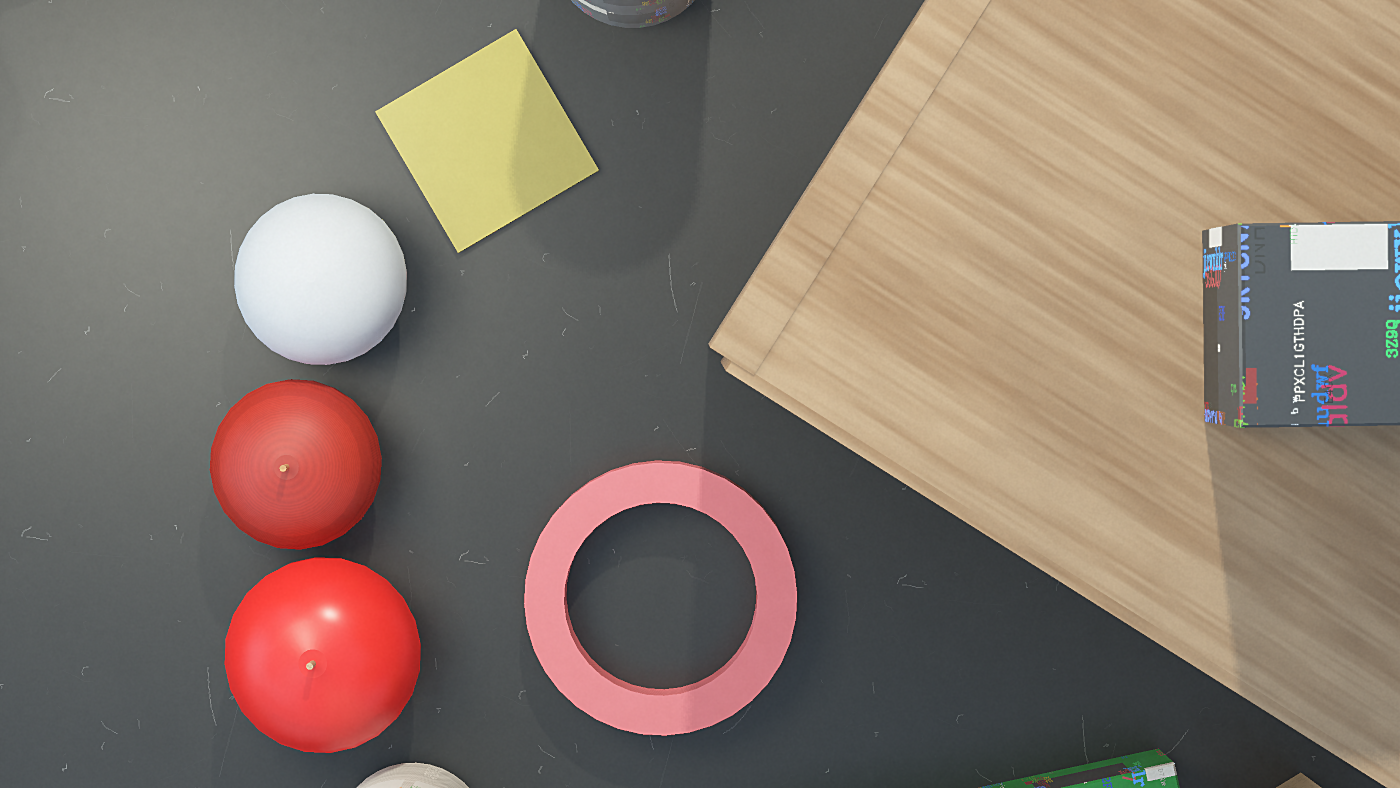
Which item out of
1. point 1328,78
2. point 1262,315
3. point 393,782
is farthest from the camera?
point 393,782

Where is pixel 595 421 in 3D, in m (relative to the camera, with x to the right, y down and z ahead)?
(-0.042, 0.011, 1.342)

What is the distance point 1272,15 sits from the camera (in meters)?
1.030

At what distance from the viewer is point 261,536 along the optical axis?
4.258ft

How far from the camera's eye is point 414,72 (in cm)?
133.9

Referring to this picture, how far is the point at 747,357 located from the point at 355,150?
35.5cm

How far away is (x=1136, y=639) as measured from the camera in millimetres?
1343

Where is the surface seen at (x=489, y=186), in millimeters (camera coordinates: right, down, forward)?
(-84, -83, 1337)

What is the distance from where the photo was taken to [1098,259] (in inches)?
40.59

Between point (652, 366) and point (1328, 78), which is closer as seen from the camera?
point (1328, 78)

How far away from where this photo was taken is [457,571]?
4.406 ft

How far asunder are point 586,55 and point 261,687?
28.1 centimetres

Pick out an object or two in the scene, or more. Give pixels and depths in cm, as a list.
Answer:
- tile (487, 141): 133.6 cm
- ball (320, 279): 127.4 cm

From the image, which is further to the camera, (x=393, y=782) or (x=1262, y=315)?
(x=393, y=782)

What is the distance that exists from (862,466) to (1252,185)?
1.120 feet

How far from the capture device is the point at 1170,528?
1.033 meters

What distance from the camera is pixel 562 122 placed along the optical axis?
133.6 cm

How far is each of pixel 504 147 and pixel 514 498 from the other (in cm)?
14.0
